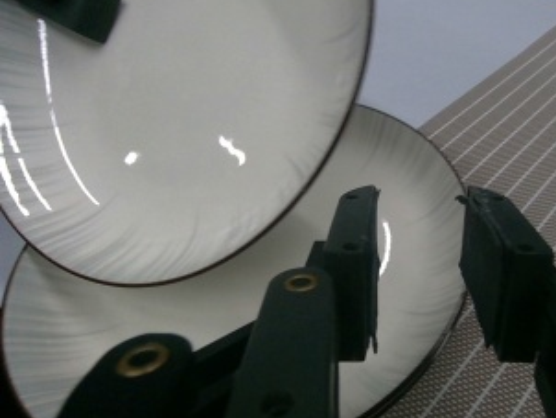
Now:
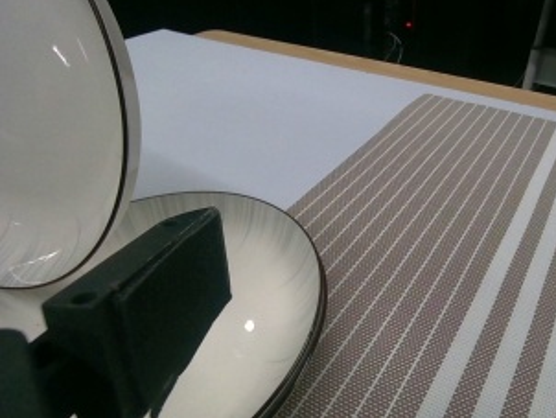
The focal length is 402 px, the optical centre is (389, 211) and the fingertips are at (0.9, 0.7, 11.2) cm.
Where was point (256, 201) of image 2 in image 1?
[388, 118]
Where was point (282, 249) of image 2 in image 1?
[417, 177]
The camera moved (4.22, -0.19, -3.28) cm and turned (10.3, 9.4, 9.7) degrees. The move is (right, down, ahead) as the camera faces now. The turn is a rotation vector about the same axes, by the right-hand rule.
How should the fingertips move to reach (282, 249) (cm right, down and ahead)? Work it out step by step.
In image 1: (417, 177)
Lens distortion: small
Corrected for the turn = (417, 177) rotated by (-10.3, -9.4, -9.7) degrees = (351, 251)
Parallax in x = 351 - 282 = 69 px
Pixels from centre = 351 - 389 = -38 px
Depth = (focal length · move right - pixels from centre · move ahead) / parallax = (402 · 4.22 - (-38) · (-3.28)) / 69 = (1696.44 - 124.64) / 69 = 1571.8 / 69 = 22.8 cm
Right of the camera = (x - centre x) · depth / focal length = (282 - 389) · 22.8 / 402 = -6.1 cm
Down from the camera = (y - centre y) · depth / focal length = (249 - 211) · 22.8 / 402 = 2.2 cm
From the fingertips = (right, down, depth) - fingertips = (-6.1, 2.2, 22.8) - (0.9, 0.7, 11.2) = (-7.0, 1.5, 11.6) cm
Between the fingers? no
